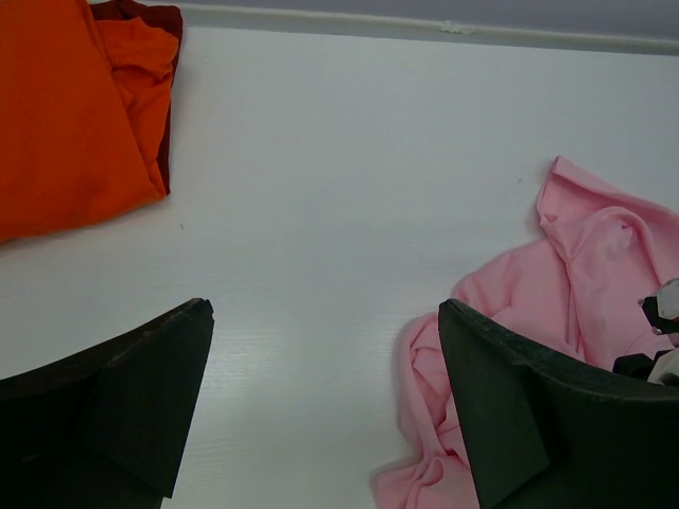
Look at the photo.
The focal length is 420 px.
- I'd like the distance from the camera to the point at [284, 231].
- 408 mm.
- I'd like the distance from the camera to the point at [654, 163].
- 500 mm.
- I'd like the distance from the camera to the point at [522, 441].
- 82 mm.
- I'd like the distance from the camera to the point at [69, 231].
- 377 mm.
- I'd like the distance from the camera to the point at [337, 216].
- 420 mm.
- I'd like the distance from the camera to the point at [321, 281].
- 398 mm.
